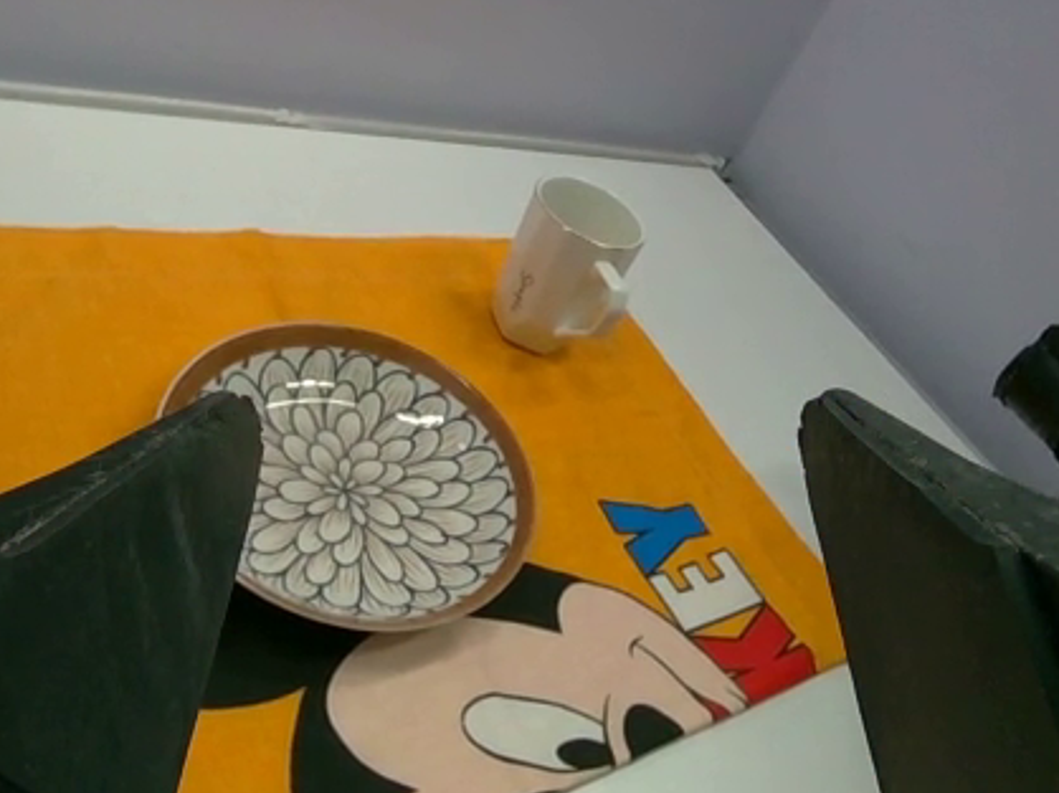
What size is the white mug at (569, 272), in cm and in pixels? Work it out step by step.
Actual span ≈ 12.5 cm
Opposite edges: (539, 351), (602, 188)
Span in the image = √((602 - 539)² + (351 - 188)²) = 175 px
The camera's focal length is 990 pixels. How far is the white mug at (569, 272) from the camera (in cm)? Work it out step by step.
Distance = focal length × actual span / span in the image = 990 × 12.5 / 175 = 70.7 cm
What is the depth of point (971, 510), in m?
0.095
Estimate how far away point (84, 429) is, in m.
0.503
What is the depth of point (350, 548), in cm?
51.2
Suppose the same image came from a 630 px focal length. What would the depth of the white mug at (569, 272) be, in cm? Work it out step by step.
Distance = focal length × actual span / span in the image = 630 × 12.5 / 175 = 45.0 cm
